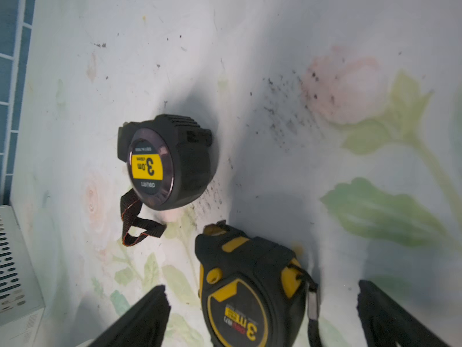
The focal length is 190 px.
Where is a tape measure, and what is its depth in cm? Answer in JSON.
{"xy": [253, 280], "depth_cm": 9.5}
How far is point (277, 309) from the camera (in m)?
0.089
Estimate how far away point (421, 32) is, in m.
0.085
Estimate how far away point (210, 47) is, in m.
0.143
